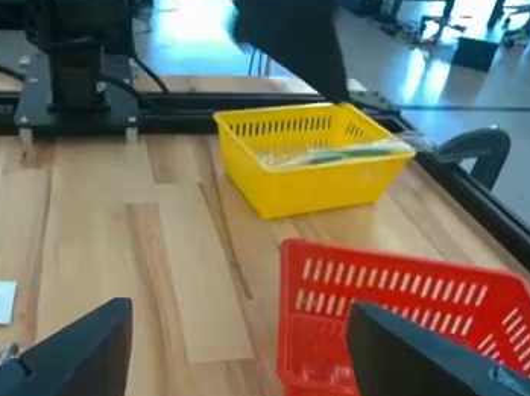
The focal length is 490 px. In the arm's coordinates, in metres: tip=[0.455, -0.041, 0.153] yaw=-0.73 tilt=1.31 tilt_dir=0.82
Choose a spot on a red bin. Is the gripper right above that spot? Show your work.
Red bin: at (422, 278)
Spot straight below the gripper: below the image
Offset right in the image ≈ 0.139 m
Offset up in the image ≈ 0.161 m
Image right, in the arm's axes = (cos(yaw), sin(yaw)) = (cos(-0.73), sin(-0.73)) = (0.745, -0.667)
Image up, in the arm's axes = (-sin(yaw), cos(yaw)) = (0.667, 0.745)
Move = offset right × image right + offset up × image up = 0.139 × (0.745, -0.667) + 0.161 × (0.667, 0.745) = (0.211, 0.027) m
New position = tip + move = (0.455, -0.041) + (0.211, 0.027) = (0.666, -0.014) m
Distance to move = √(0.211² + 0.027²) = 0.213 m
Lined up (within 0.02 m)? 0.213 ≥ 0.02, so no
